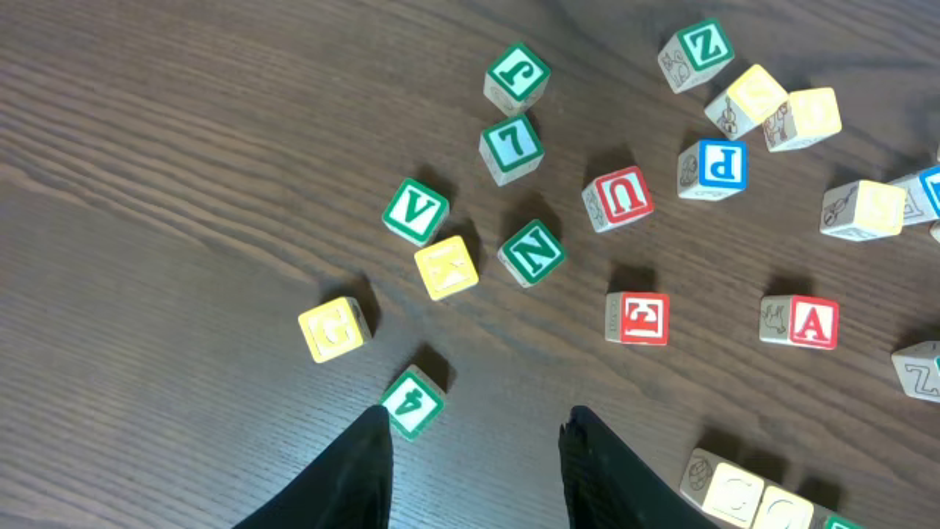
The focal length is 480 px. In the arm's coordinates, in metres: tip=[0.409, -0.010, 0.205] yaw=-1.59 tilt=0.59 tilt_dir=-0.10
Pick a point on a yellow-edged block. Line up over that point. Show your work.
Yellow-edged block: pixel (445, 263)
Going straight down, the gripper lands at: (452, 359)
Gap right in the image ≈ -0.006 m
Gap up in the image ≈ 0.058 m
Image right, in the arm's axes = (cos(yaw), sin(yaw)) = (cos(-1.59), sin(-1.59)) = (-0.019, -1.000)
Image up, in the arm's axes = (-sin(yaw), cos(yaw)) = (1.000, -0.019)
Move = gap right × image right + gap up × image up = -0.006 × (-0.019, -1.000) + 0.058 × (1.000, -0.019) = (0.058, 0.005) m
New position = tip + move = (0.409, -0.010) + (0.058, 0.005) = (0.467, -0.005) m
Distance to move = √(0.058² + 0.005²) = 0.058 m
Lined up before moving (within 0.02 m)? 0.058 ≥ 0.02, so no
